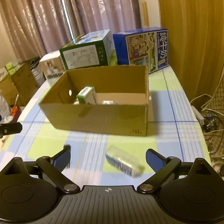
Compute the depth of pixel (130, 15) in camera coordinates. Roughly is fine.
1132 millimeters
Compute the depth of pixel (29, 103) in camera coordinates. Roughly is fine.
633 millimeters
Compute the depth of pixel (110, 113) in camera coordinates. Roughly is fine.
331 millimeters
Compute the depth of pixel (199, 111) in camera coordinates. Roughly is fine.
878 millimeters
